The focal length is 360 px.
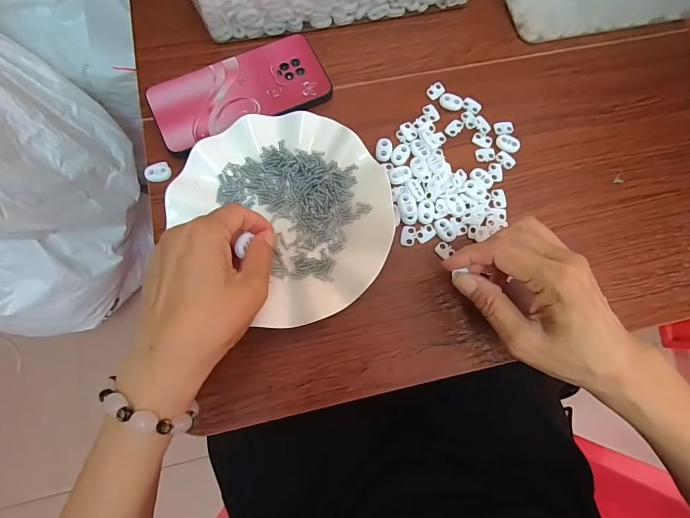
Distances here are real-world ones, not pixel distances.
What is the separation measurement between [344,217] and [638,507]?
1.394ft

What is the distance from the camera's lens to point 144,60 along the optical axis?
0.364 metres

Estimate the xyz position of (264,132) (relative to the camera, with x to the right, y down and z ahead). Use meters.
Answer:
(-0.073, -0.115, 0.327)

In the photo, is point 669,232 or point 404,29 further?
point 404,29

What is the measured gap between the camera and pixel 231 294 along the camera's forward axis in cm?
22.2

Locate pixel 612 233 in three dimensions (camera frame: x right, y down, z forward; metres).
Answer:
(0.248, -0.024, 0.334)

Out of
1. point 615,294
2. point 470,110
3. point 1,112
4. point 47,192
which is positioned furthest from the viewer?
point 47,192

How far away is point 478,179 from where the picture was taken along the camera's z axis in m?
0.335

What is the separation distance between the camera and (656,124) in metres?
0.362

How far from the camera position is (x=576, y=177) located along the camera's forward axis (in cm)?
34.8

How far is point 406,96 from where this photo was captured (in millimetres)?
361

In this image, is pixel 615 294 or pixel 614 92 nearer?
pixel 615 294

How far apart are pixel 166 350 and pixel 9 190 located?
42.2 centimetres

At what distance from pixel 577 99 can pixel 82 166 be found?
630 millimetres

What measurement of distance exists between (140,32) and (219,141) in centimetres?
17.0

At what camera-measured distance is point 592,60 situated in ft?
1.228

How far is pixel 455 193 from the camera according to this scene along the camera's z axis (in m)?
0.328

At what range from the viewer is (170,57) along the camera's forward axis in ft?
1.206

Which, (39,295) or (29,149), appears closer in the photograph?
(29,149)

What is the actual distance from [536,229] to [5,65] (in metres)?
0.656

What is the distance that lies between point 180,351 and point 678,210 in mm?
448

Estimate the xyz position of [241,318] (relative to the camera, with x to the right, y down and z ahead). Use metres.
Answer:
(-0.065, 0.037, 0.226)

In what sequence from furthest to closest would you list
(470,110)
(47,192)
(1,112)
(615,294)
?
1. (47,192)
2. (1,112)
3. (470,110)
4. (615,294)
